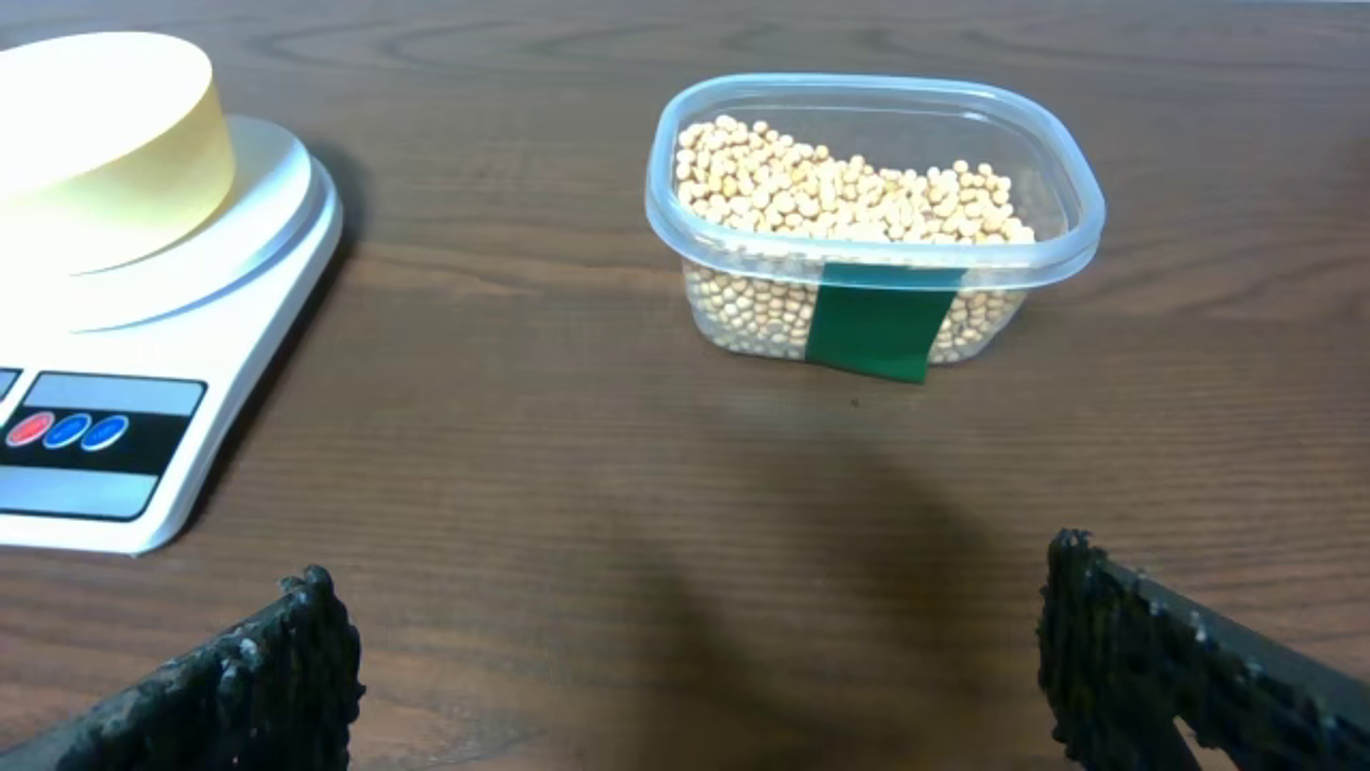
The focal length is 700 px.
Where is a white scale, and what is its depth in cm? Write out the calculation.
Pixel: (131, 378)
Edge pixels: (49, 285), (248, 394)
Size in pixels = sqrt((248 - 49)^2 + (394 - 285)^2) = 227 px
Physical size: about 8.6 cm
Depth = focal length * physical size / size in pixels = 700 * 8.6 / 227 = 26.5 cm
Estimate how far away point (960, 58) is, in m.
0.459
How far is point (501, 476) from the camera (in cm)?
25.2
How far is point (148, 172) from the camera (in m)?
0.249
